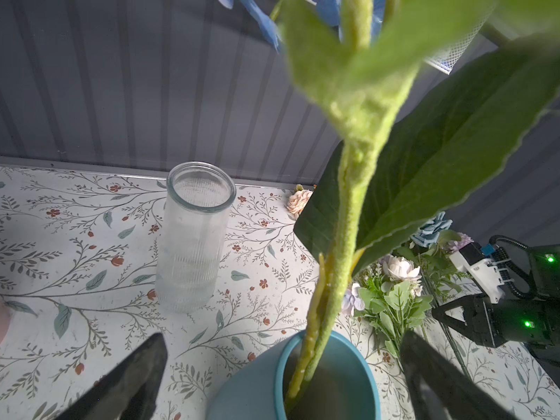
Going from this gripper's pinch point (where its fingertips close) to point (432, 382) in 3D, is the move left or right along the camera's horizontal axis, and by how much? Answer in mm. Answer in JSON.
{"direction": "right", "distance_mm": 47}

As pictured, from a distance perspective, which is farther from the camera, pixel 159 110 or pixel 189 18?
pixel 159 110

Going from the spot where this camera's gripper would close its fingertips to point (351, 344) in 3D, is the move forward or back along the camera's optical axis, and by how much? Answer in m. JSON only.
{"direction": "forward", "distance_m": 0.071}

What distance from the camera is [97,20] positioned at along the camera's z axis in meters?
0.331

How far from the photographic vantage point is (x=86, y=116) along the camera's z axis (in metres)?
0.414

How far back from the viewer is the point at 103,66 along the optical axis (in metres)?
0.369

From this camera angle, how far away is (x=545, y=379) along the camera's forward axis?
0.494 meters

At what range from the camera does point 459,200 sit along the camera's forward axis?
0.080m

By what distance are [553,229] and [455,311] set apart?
33.9 centimetres

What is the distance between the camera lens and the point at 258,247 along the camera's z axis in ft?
1.517

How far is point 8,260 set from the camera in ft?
1.019

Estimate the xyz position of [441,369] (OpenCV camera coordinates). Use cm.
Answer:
(4.8, 4.4, 7.0)

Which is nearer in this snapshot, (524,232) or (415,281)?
(415,281)

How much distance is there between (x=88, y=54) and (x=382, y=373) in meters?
0.654

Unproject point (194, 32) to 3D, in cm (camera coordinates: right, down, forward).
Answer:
(-13.4, -26.0, 37.0)

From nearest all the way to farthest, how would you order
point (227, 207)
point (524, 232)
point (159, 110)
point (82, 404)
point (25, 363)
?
point (82, 404), point (227, 207), point (25, 363), point (159, 110), point (524, 232)

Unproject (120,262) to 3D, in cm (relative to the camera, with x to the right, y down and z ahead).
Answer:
(-24.1, 7.4, 35.7)

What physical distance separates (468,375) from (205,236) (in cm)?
54.1

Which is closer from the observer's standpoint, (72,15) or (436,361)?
(436,361)

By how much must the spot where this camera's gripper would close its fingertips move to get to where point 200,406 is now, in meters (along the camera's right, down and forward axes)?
(-0.096, 0.170, 0.189)

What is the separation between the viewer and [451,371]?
0.069 m

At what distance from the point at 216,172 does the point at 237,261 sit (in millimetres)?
210

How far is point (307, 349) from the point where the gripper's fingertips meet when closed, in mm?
63

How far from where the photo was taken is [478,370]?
0.453 metres

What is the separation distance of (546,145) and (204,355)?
2.819 ft

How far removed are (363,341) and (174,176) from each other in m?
0.393

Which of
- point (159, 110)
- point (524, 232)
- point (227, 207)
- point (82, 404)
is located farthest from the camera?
point (524, 232)
